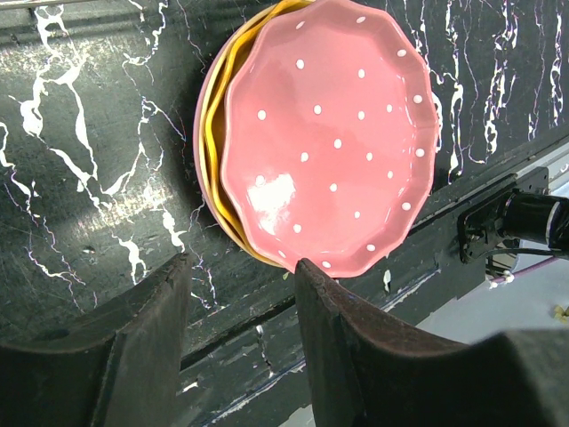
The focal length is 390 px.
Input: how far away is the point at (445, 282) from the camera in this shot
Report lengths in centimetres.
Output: ~50.5 cm.
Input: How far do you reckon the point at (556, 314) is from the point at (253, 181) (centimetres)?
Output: ~72.1 cm.
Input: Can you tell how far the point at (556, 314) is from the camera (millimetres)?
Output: ~731 mm.
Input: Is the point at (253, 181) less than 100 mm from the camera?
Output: No.
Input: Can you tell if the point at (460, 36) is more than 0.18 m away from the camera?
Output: Yes.
